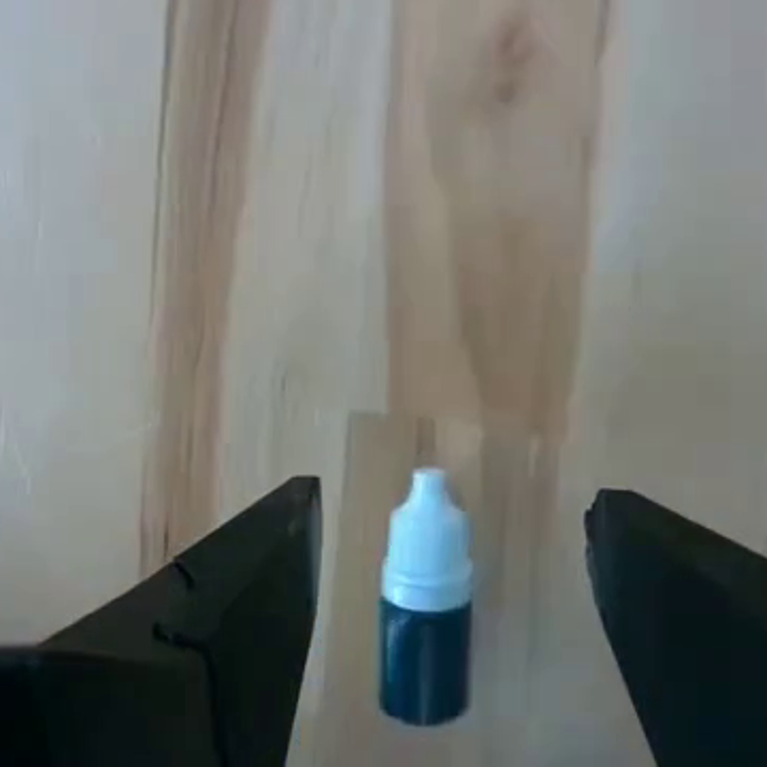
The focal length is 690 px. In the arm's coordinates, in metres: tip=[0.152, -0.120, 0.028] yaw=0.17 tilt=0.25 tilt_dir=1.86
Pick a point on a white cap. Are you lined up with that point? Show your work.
White cap: pixel (429, 546)
Where the gripper would land: (450, 462)
Error right in the image ≈ -0.005 m
Error up in the image ≈ -0.013 m
Image right, in the arm's axes = (cos(yaw), sin(yaw)) = (cos(0.17), sin(0.17)) = (0.986, 0.169)
Image up, in the arm's axes = (-sin(yaw), cos(yaw)) = (-0.169, 0.986)
Move = error right × image right + error up × image up = -0.005 × (0.986, 0.169) + (-0.013) × (-0.169, 0.986) = (-0.003, -0.014) m
New position = tip + move = (0.152, -0.120) + (-0.003, -0.014) = (0.149, -0.134) m
Length of the move = √((-0.003)² + (-0.014)²) = 0.014 m
Lined up (within 0.02 m)? 0.014 < 0.02, so yes
